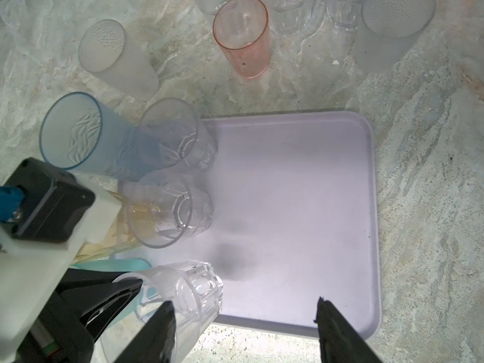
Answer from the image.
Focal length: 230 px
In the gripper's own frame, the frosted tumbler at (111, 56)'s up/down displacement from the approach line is 8.6 cm up.
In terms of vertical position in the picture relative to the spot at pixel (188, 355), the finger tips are further up.
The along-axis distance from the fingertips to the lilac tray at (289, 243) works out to 18.1 cm.
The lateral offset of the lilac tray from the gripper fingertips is 6.3 cm right.
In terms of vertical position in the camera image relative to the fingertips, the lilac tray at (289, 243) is further up.
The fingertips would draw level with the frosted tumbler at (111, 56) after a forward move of 29.2 cm.
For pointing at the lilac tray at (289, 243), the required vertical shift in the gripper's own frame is down.
